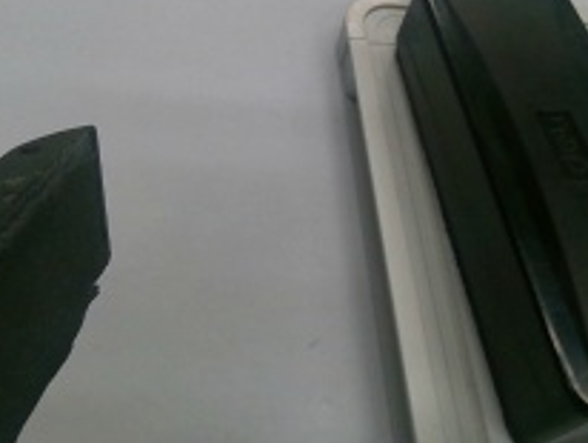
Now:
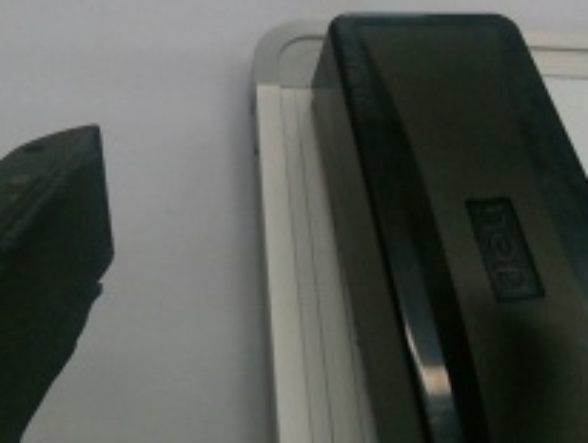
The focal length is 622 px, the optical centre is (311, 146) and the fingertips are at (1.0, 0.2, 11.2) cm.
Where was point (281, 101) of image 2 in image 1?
[370, 54]
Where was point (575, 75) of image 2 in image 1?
out of view
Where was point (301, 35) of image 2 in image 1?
[380, 4]
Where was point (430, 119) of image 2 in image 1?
[503, 54]
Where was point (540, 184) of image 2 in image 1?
out of view
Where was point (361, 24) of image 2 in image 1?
out of view
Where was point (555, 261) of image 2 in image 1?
out of view
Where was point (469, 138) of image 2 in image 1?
[535, 69]
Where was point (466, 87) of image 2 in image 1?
[530, 33]
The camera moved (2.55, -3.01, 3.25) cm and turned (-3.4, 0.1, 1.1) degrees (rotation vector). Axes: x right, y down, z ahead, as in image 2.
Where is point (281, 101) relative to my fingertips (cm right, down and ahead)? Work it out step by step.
Same point in image 1: (370, 54)
Lens distortion: small
With the camera's turn undone = (370, 54) rotated by (3.4, -0.1, -1.1) degrees = (367, 15)
Shift in x = 367 − 281 = 86 px
Pixels from centre = 367 − 311 = 56 px
Depth = (focal length × move right − pixels from centre × move ahead) / shift = (622 × 2.55 − 56 × 3.25) / 86 = (1586.1 − 182) / 86 = 1404.1 / 86 = 16.3 cm
Right of the camera = (x − centre x) × depth / focal length = (281 − 311) × 16.3 / 622 = -0.8 cm
Down from the camera = (y − centre y) × depth / focal length = (101 − 146) × 16.3 / 622 = -1.2 cm
From the fingertips = (right, down, depth) − fingertips = (-0.8, -1.2, 16.3) − (1.0, 0.2, 11.2) = (-1.8, -1.4, 5.1) cm
Would the fingertips close on that exact spot? no
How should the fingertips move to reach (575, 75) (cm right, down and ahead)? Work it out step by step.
Same point in image 1: out of view, so can't triangulate
Estimated depth ≈ 18.9 cm
Right of the camera = (x − centre x) × depth / focal length = (575 − 311) × 18.9 / 622 = 8.0 cm
Down from the camera = (y − centre y) × depth / focal length = (75 − 146) × 18.9 / 622 = -2.2 cm
From the fingertips = (right, down, depth) − fingertips = (8.0, -2.2, 18.9) − (1.0, 0.2, 11.2) = (7.0, -2.4, 7.7) cm
Would the fingertips close on that exact spot? no
